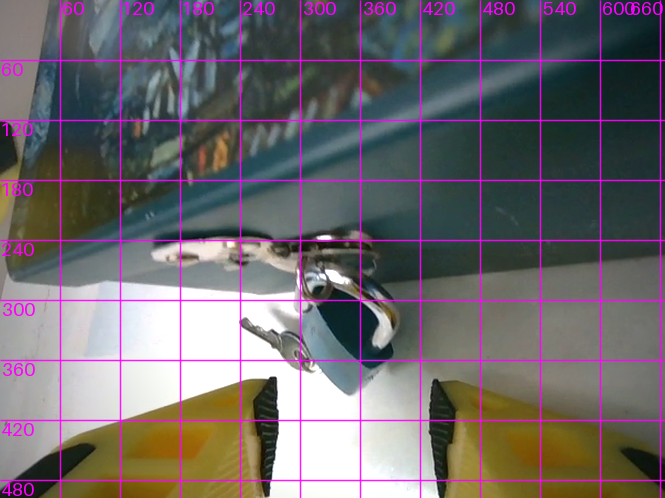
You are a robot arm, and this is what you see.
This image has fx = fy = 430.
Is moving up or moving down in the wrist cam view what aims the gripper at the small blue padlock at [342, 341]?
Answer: Up.
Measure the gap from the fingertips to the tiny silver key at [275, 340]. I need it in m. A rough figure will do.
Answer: 0.05 m.
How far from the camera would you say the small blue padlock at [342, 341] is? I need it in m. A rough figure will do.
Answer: 0.09 m.
